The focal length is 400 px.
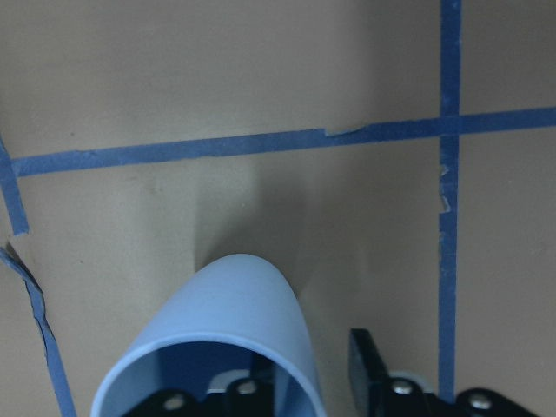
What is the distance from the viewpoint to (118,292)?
239 millimetres

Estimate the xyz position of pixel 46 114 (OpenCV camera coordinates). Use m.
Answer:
(-0.125, -0.050, 0.214)

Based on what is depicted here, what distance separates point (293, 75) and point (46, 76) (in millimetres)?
128

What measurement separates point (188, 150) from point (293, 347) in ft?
0.386

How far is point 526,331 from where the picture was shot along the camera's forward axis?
0.240 m

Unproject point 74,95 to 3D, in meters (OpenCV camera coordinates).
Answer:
(-0.109, -0.059, 0.211)

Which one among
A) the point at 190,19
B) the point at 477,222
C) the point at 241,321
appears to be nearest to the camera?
the point at 241,321

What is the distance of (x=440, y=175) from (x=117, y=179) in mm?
176

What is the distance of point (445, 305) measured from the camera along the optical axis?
0.236 meters

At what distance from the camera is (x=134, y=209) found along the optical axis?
22.6 centimetres

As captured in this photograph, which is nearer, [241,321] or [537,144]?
[241,321]

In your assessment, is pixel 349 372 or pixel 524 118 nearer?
pixel 349 372

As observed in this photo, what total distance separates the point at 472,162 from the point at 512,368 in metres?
0.133

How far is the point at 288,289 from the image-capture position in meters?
0.221

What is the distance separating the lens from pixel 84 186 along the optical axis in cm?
22.3

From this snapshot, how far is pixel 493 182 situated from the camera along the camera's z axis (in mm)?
217

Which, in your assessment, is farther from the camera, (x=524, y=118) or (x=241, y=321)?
(x=524, y=118)

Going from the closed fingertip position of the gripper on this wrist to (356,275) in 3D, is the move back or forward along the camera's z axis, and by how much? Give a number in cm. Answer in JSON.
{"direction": "forward", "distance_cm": 7.2}

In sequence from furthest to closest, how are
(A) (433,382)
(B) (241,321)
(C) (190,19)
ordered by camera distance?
(A) (433,382)
(C) (190,19)
(B) (241,321)

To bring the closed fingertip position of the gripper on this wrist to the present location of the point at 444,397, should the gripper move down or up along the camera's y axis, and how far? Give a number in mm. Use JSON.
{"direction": "down", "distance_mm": 61}

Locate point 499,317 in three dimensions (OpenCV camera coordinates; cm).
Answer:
(12.9, 6.5, 23.8)

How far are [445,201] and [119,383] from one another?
18.3cm

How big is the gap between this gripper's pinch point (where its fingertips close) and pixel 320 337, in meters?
0.086

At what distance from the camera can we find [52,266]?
0.774ft

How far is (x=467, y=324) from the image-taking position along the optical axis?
0.784 feet

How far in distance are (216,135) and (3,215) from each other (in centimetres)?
13.2

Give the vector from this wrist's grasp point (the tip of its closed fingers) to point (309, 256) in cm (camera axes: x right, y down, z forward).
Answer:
(0.4, -3.0, 7.0)
